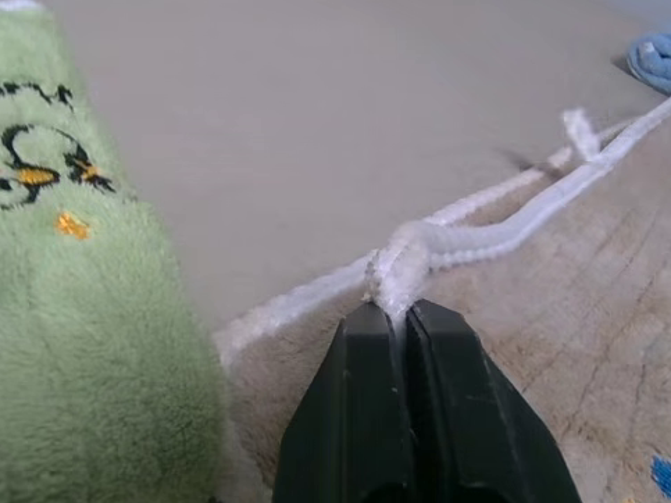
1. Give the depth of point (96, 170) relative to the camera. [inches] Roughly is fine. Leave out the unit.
5
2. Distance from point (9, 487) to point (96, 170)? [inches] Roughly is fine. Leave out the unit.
3
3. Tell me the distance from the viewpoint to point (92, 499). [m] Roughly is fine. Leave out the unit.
0.07
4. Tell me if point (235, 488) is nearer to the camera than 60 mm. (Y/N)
N
